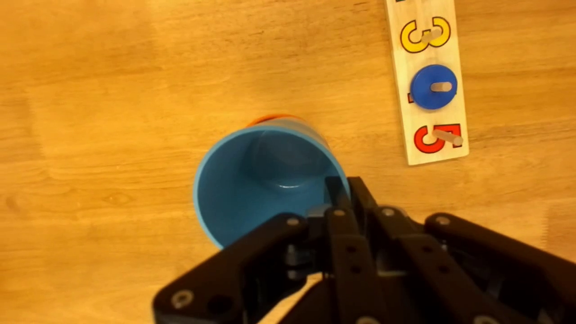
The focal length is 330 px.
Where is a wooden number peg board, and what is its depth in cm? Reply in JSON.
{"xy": [420, 18], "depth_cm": 28.8}
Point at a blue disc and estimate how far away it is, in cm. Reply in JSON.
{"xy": [434, 73], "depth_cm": 28.9}
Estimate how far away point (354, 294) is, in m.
0.077
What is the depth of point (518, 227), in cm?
31.9
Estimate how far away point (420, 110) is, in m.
0.300
